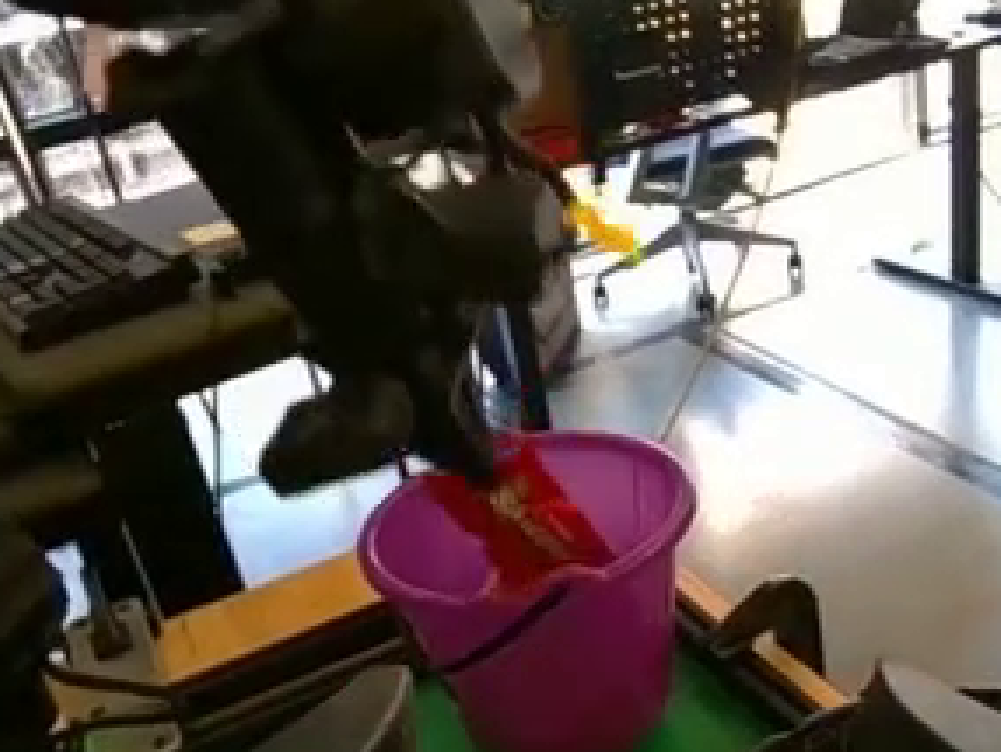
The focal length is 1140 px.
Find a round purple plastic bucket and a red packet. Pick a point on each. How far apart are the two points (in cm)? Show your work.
Round purple plastic bucket: pixel (558, 655), depth: about 52.2 cm
Red packet: pixel (526, 519), depth: about 52.9 cm
Offset in the image plane: about 6.4 cm
Depth offset = 52.9 - 52.2 = 0.7 cm
Distance = sqrt(offset in the image plane^2 + depth offset^2) = sqrt(6.4^2 + 0.7^2) = 6.4 cm
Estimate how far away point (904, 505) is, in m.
2.390
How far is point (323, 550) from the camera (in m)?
2.494
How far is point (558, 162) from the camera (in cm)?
226.8
